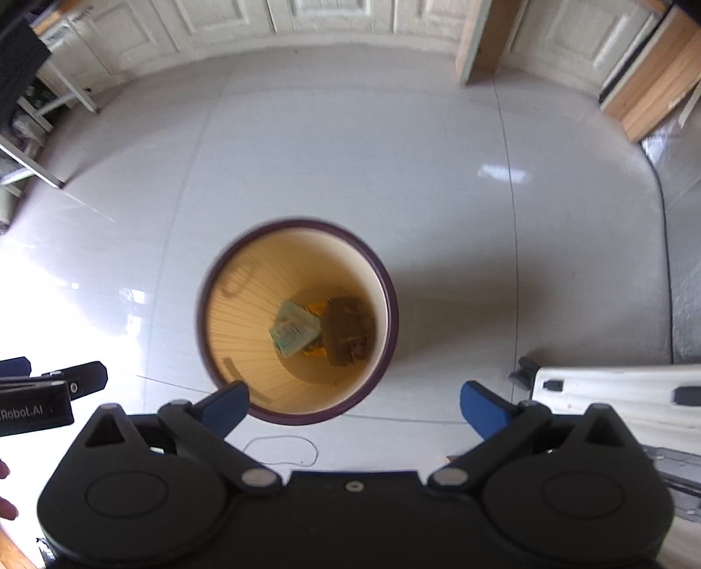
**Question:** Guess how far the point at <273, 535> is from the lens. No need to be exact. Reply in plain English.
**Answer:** Estimated at 4 centimeters.

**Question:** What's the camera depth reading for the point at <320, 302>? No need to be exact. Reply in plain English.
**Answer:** I'd estimate 59 centimeters.

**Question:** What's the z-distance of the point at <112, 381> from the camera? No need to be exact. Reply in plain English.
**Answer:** The camera is 60 centimeters from the point at <112, 381>.

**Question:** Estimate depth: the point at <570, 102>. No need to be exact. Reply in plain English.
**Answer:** Looks like 68 centimeters.

